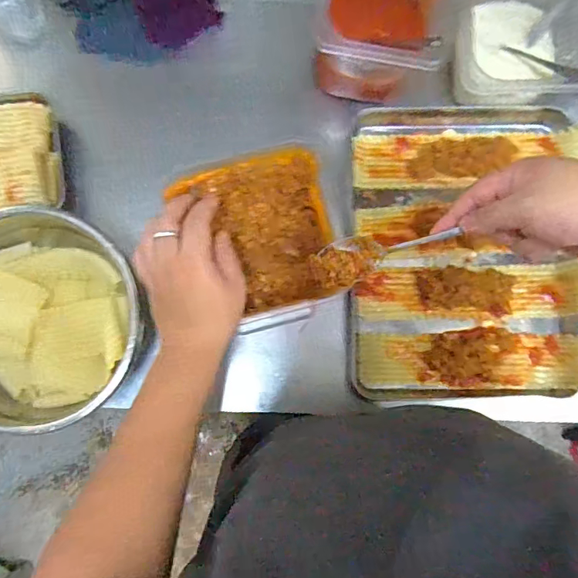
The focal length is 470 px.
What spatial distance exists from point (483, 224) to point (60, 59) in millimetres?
622

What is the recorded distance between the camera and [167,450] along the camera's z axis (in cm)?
37.9

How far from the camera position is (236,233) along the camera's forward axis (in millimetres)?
541

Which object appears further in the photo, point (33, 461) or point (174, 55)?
point (33, 461)

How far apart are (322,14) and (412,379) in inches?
20.14

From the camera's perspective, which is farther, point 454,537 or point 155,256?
point 155,256

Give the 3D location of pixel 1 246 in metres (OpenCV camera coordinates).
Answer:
(-0.374, -0.054, 0.589)

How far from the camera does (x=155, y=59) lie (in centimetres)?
71.9

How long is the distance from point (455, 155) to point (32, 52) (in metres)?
0.612

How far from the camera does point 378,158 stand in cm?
69.0

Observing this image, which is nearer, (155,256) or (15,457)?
(155,256)

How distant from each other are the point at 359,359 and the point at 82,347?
37.7 cm

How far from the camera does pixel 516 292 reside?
689 mm

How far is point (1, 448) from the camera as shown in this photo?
1.217 meters

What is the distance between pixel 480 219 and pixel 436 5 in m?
0.375

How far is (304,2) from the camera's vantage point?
26.89 inches

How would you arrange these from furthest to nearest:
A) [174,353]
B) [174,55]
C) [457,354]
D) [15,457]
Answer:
[15,457]
[174,55]
[457,354]
[174,353]

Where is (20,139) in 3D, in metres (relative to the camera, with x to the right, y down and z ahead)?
(-0.361, -0.198, 0.624)

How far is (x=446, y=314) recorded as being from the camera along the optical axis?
0.665 metres

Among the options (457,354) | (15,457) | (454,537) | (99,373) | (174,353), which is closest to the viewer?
(454,537)

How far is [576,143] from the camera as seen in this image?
2.271 feet

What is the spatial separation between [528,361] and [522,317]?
0.061 meters

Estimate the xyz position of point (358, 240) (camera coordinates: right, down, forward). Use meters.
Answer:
(0.065, -0.044, 0.466)
